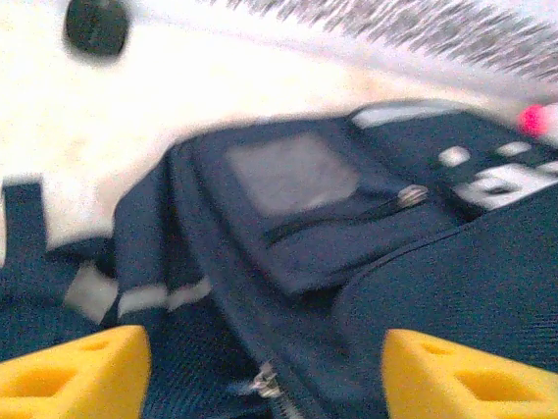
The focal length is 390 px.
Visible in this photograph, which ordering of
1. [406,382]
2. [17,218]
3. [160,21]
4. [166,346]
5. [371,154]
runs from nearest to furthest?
[406,382] < [166,346] < [17,218] < [371,154] < [160,21]

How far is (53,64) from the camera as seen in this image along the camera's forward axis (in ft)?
1.159

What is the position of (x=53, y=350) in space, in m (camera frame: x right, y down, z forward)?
(-0.045, 0.028, 0.075)

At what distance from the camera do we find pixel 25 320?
20.7cm

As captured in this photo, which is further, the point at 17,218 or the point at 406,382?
the point at 17,218

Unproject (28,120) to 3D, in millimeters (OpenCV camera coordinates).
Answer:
(-210, -75, 313)

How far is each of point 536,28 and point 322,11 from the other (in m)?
0.282

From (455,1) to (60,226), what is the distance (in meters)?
0.483

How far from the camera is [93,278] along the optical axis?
0.255 metres

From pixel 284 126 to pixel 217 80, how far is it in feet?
0.473

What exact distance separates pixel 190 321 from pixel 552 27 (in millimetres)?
570

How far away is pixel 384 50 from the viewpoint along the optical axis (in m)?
0.500

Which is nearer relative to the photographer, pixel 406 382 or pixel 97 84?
pixel 406 382

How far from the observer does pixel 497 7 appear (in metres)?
0.469

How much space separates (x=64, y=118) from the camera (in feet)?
1.064

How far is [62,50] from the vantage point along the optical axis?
366mm

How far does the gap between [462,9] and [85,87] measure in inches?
17.09

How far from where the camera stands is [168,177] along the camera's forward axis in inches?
10.51

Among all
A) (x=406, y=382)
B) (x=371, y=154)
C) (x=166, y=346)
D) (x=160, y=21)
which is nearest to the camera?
(x=406, y=382)

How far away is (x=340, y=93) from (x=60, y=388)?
442mm

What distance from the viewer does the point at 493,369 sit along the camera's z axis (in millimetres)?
73

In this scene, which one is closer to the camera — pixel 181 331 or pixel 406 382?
pixel 406 382

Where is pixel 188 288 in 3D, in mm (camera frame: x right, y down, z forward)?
(-54, 48, 230)
